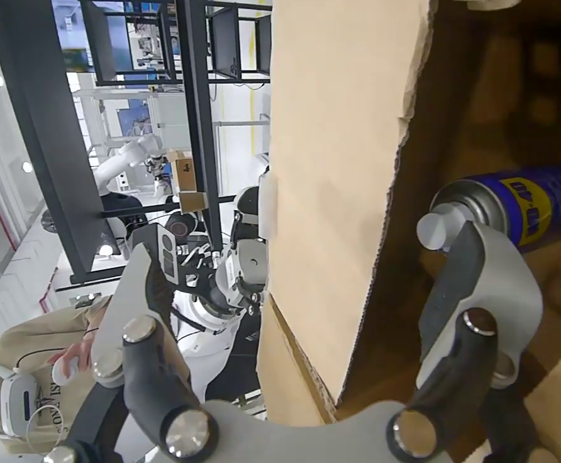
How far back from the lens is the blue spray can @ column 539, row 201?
4.7 inches.

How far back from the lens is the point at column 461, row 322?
2.7 inches.

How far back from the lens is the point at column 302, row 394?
8.6 inches.

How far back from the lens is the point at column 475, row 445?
6.8 inches.

